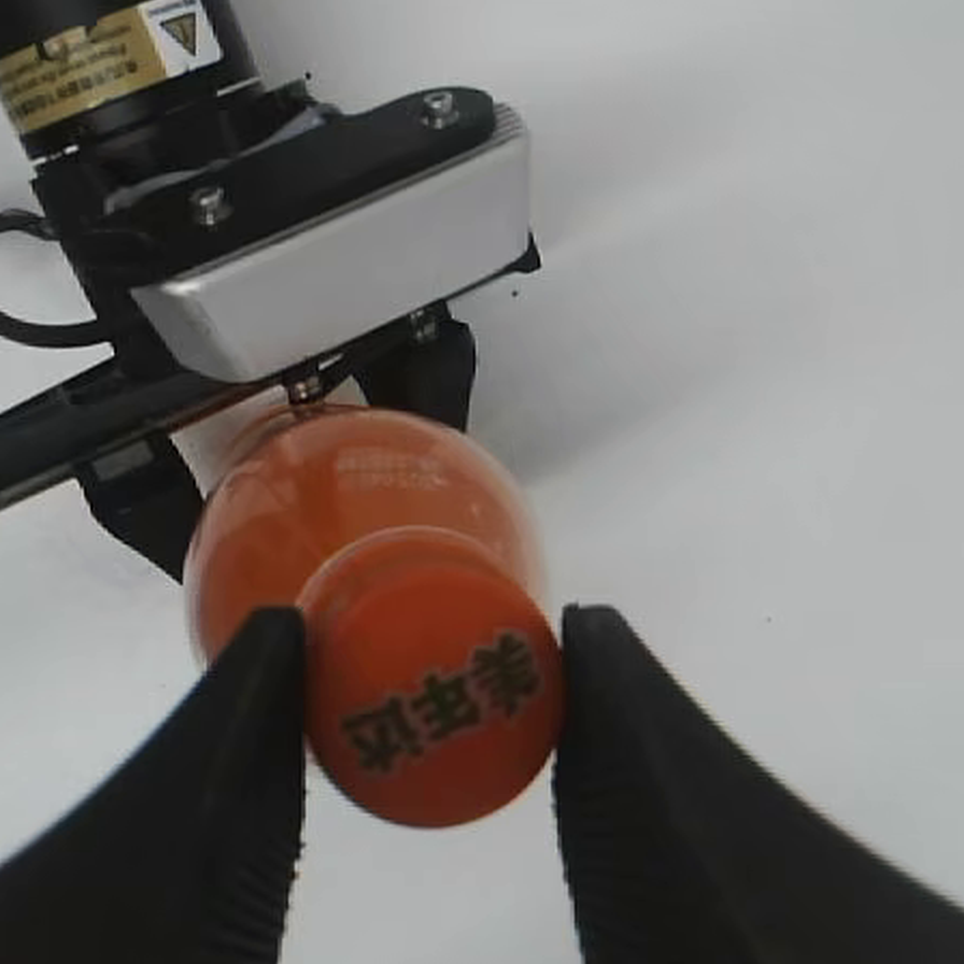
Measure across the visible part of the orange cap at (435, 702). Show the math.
Physical size ≈ 3.2 cm
Edge pixels: (424, 529), (443, 825)
Apparent size = √((443 - 424)² + (825 - 529)²) = 297 px
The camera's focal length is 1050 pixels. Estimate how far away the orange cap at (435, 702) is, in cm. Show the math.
Depth = focal length × physical size / apparent size = 1050 × 3.2 / 297 = 11.3 cm
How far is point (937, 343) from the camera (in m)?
0.37
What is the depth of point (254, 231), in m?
0.17
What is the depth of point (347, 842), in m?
0.35
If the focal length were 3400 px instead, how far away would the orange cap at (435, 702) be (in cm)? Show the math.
Depth = focal length × physical size / apparent size = 3400 × 3.2 / 297 = 36.6 cm
